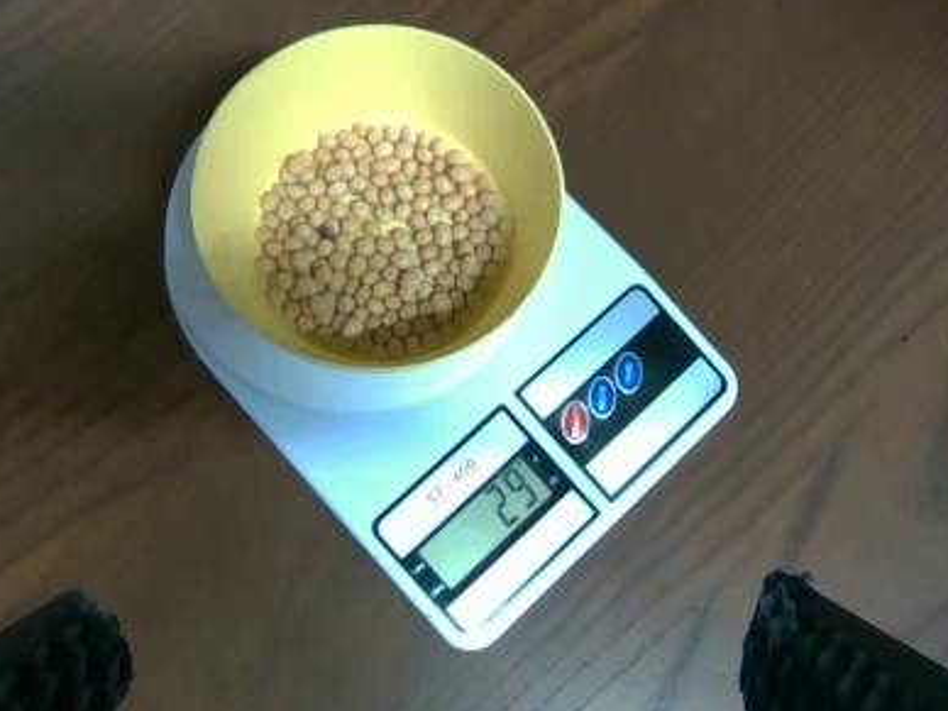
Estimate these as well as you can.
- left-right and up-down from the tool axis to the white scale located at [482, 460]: Right: 1.8cm and down: 9.4cm
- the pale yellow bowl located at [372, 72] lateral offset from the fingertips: Left: 2.2cm
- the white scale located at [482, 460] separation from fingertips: 20.3cm
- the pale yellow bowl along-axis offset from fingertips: 22.5cm
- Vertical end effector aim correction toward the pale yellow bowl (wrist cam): Up
